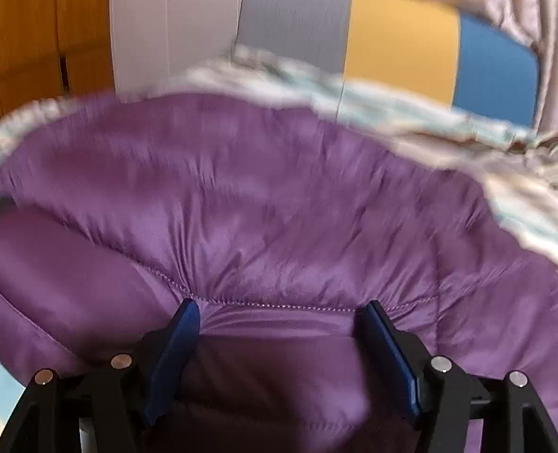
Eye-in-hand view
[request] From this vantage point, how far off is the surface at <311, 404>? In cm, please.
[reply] 8.5 centimetres.
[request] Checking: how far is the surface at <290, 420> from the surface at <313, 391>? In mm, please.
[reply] 13 millimetres.
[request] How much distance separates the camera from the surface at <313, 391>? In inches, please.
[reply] 3.4 inches.
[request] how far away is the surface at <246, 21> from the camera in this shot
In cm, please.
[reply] 82.0 centimetres.
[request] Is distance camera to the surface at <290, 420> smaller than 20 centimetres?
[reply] Yes.
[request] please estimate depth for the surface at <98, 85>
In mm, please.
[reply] 1278 millimetres.
